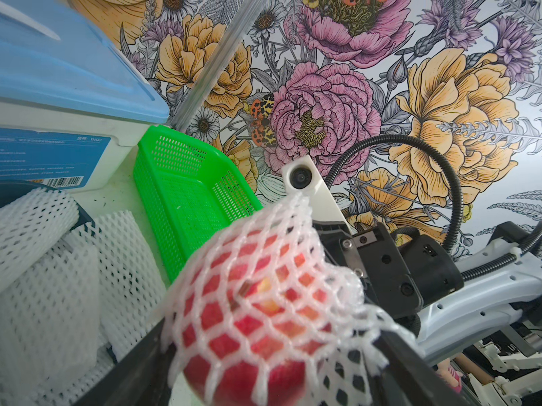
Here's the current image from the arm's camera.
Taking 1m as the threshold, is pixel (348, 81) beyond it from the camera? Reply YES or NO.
NO
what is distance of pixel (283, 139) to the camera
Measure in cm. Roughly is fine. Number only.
71
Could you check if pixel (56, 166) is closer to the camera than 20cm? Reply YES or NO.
NO
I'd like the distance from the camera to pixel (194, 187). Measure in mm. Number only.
590
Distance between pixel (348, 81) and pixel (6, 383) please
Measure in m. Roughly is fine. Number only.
0.75
